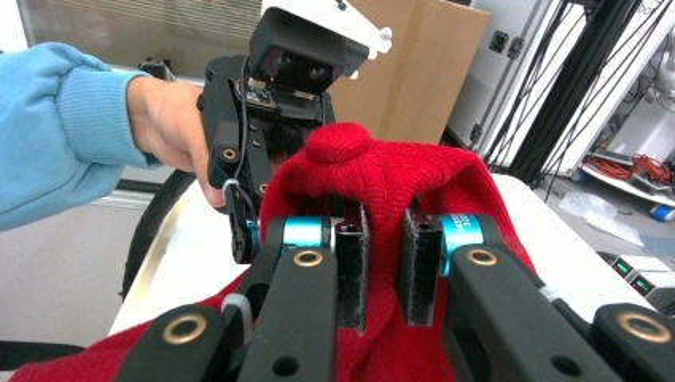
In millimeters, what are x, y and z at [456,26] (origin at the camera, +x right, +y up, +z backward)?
(581, 804, -1670)

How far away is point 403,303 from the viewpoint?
0.090 metres

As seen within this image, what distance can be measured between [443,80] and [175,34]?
4.541ft

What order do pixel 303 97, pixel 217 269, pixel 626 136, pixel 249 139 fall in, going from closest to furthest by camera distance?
1. pixel 249 139
2. pixel 303 97
3. pixel 217 269
4. pixel 626 136

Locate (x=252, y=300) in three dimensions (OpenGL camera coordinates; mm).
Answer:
(-17, -22, -70)

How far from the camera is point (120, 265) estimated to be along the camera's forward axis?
1.130 m

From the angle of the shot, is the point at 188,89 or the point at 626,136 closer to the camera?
the point at 188,89

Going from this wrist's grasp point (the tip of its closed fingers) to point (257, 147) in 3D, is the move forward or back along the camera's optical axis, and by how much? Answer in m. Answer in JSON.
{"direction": "forward", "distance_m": 0.051}

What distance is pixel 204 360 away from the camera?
0.161 ft

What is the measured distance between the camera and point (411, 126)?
189.8 centimetres

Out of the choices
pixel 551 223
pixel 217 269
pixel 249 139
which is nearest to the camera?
pixel 249 139

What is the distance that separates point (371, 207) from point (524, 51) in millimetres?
2148

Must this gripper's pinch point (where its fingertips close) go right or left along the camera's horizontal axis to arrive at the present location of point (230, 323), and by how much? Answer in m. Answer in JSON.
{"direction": "left", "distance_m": 0.027}

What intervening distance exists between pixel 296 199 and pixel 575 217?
8.188 ft

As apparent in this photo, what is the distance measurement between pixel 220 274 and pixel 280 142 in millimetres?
173

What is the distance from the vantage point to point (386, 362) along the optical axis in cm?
11.1

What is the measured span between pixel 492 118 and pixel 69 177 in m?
2.116

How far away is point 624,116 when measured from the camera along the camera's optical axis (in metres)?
2.616

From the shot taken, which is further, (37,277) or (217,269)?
(37,277)

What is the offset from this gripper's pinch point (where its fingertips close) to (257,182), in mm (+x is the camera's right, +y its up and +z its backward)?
(-44, 12, -39)

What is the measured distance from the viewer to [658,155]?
8.452 ft

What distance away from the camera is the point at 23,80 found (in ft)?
0.677

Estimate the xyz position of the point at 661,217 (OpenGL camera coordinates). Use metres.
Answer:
(2.209, -0.175, -2.333)

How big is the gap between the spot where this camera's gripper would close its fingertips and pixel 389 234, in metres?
0.022

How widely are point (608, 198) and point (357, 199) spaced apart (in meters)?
3.058

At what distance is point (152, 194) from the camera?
54.40 inches

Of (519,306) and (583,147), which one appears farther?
(583,147)
